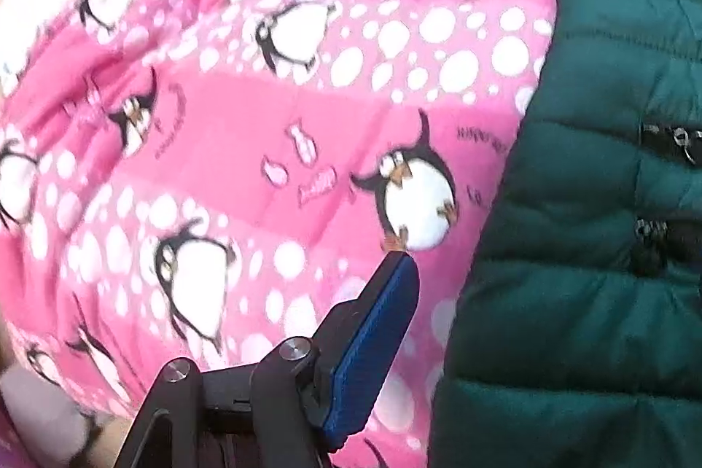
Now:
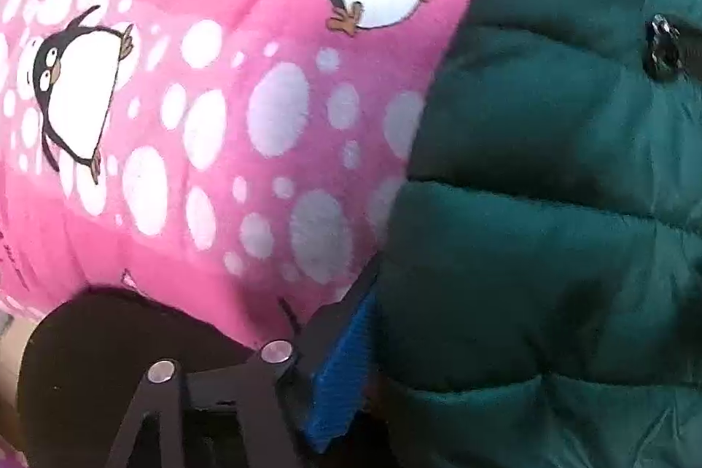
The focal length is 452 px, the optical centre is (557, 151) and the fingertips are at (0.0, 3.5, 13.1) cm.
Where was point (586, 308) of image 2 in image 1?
[578, 460]
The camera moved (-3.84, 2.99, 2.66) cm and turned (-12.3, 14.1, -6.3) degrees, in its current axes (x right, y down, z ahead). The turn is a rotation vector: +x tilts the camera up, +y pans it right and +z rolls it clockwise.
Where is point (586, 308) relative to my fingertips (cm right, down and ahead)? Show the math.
Same point in image 1: (578, 460)
Lens distortion: large, but it mostly cancels out here
With the camera's turn undone = (578, 460) rotated by (12.3, -14.1, 6.3) degrees = (443, 334)
Shift in x = 443 - 586 = -143 px
Pixels from centre = 443 - 557 = -114 px
Depth = (focal length * move right - pixels from centre * move ahead) / shift = (452 * (-3.84) - (-114) * 2.66) / (-143) = (-1735.68 - (-303.24)) / (-143) = -1432.44 / (-143) = 10.0 cm
Right of the camera ~ 0.7 cm
Down from the camera ~ 3.7 cm
Offset = (right, down, depth) - fingertips = (0.7, 3.7, 10.0) - (0.0, 3.5, 13.1) = (0.7, 0.2, -3.1) cm
Is that point where the fingertips would close? maybe
